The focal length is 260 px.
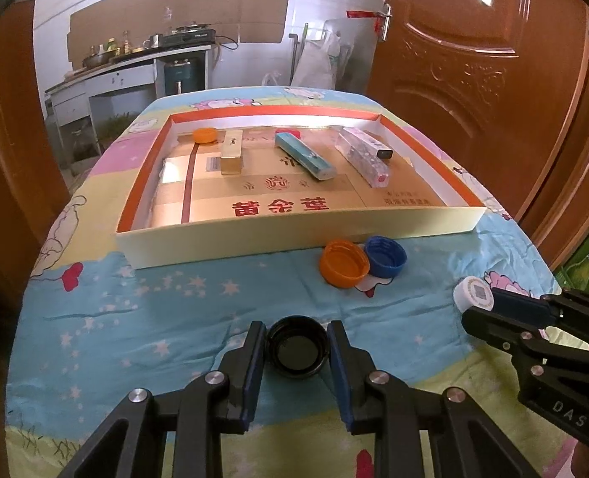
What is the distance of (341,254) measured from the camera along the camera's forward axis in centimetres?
16.4

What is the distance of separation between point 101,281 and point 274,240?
0.124 metres

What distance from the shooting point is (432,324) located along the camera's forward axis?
0.463ft

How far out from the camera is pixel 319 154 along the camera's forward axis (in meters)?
0.271

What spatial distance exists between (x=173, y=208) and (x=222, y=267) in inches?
2.94

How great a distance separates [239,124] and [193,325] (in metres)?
0.273

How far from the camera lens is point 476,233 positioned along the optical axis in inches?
8.48

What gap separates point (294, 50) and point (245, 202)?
2.044 meters

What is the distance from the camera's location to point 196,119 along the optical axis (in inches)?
11.55

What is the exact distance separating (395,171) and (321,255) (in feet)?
0.543

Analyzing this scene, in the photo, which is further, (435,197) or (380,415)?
(435,197)

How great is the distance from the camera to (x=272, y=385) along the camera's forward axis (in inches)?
4.40

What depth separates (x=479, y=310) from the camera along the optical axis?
0.123 m

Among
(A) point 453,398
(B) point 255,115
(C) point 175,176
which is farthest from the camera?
(B) point 255,115

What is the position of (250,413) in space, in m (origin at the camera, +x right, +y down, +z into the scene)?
(-0.014, 0.056, 0.068)

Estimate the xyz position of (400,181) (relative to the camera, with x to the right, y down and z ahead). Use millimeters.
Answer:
(115, -64, 260)

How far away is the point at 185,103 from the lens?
43.4 cm

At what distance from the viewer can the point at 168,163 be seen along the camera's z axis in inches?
9.16

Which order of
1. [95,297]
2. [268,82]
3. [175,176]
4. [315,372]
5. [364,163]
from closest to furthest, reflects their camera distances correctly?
1. [315,372]
2. [95,297]
3. [175,176]
4. [364,163]
5. [268,82]

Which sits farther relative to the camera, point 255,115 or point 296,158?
point 255,115

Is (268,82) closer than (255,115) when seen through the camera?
No

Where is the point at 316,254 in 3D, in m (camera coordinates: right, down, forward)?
(0.015, 0.010, 0.173)

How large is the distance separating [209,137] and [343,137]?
0.502 feet
